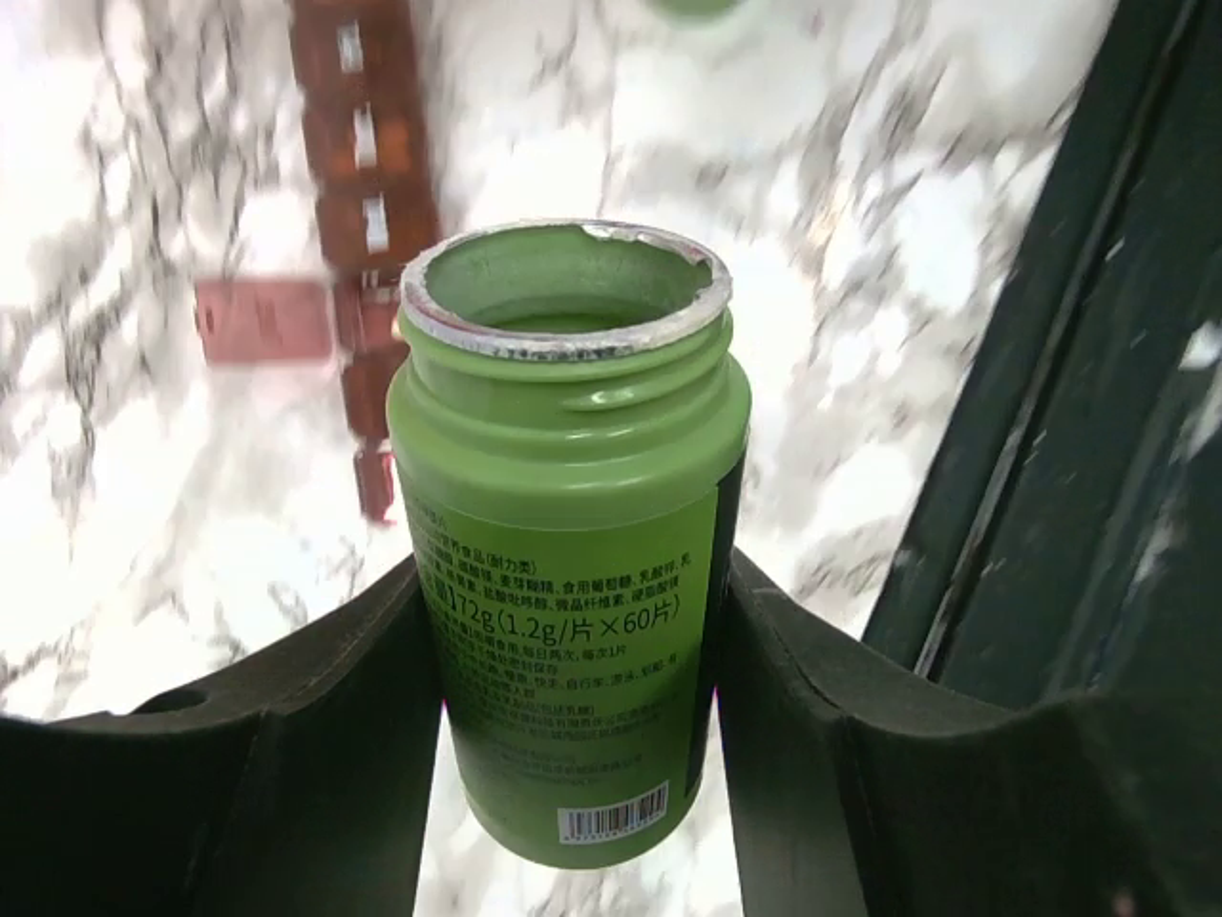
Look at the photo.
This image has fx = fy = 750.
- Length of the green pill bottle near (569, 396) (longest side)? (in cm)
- Approx. 10.5cm.
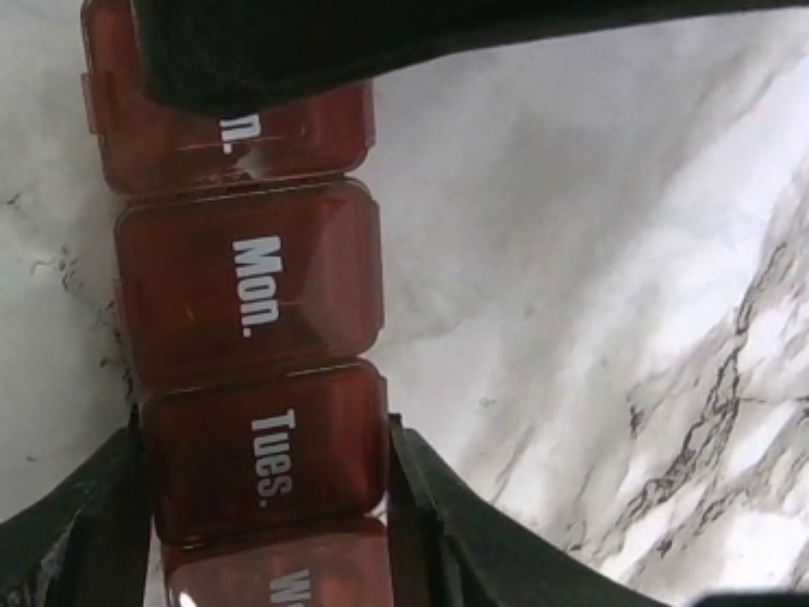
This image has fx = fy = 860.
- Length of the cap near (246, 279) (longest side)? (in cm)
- Approx. 4.1cm.
